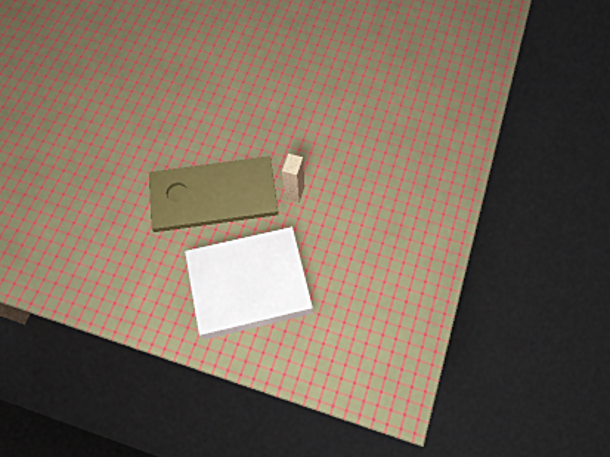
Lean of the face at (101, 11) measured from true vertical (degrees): 90
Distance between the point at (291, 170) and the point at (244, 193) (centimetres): 9.9
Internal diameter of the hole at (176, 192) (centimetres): 3.0
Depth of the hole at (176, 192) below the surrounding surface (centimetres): 0.7
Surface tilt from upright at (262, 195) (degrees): 90
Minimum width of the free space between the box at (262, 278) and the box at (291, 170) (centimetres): 5.1
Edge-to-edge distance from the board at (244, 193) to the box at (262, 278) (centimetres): 3.6
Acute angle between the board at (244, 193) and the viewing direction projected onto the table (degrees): 85
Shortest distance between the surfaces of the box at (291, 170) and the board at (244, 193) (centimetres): 1.3
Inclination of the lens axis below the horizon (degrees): 67
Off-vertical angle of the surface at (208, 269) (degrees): 90
